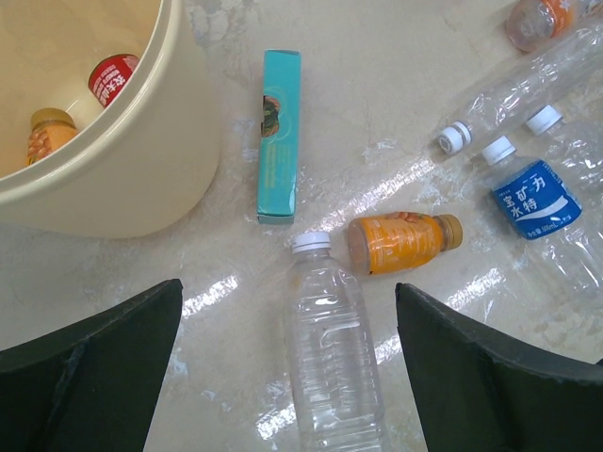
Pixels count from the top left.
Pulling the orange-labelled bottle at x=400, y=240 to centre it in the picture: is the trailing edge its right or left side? right
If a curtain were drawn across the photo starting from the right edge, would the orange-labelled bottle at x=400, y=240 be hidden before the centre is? yes
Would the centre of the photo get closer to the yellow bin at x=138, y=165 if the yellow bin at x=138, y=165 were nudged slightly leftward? no
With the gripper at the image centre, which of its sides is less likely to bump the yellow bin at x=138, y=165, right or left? right
